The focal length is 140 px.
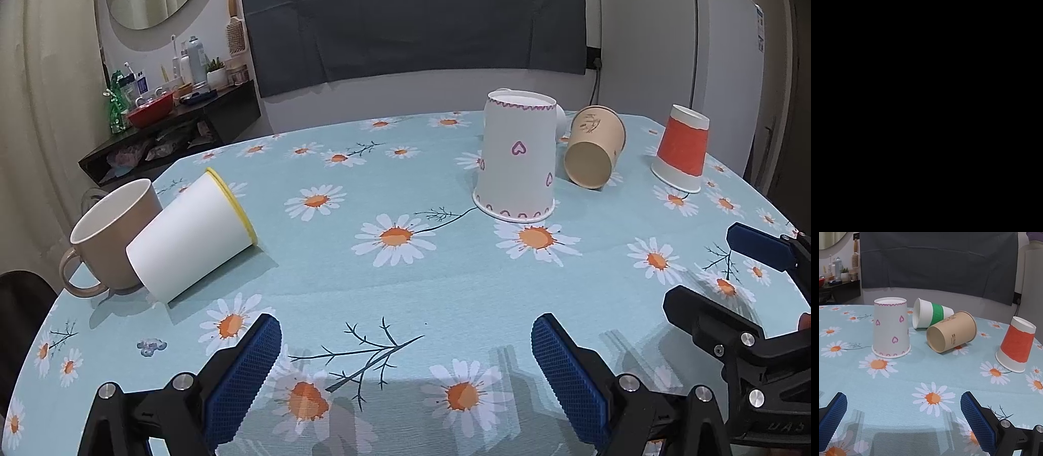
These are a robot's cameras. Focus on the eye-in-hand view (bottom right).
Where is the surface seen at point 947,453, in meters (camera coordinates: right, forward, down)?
(0.022, 0.112, 0.105)

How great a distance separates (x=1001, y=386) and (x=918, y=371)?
0.457 feet

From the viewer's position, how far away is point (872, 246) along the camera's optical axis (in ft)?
2.742

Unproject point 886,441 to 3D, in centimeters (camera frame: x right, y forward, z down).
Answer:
(-3.9, 11.4, 9.5)

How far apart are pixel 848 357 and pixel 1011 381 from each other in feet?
0.953

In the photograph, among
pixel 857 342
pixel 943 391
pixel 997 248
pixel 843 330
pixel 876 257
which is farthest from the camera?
pixel 876 257

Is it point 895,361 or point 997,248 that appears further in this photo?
point 997,248

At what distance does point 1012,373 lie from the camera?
244mm

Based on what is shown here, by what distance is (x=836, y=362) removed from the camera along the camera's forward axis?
203 mm

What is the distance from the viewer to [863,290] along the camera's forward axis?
3.304ft

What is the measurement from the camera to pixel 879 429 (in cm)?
12.3

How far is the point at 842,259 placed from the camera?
0.865 m

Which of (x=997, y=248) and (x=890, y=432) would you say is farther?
(x=997, y=248)

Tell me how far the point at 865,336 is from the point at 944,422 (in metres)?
0.246

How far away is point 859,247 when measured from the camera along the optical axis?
84.2 cm

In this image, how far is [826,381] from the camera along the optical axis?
0.163m

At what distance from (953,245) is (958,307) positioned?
1.468ft

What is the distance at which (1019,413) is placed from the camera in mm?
162

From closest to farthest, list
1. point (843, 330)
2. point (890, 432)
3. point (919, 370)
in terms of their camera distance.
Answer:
point (890, 432) < point (919, 370) < point (843, 330)

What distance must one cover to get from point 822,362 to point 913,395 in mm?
168

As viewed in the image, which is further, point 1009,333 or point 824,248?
point 824,248

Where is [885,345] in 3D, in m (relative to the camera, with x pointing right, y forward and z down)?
(-0.074, 0.229, 0.003)

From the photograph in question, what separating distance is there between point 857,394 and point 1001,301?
1092 millimetres
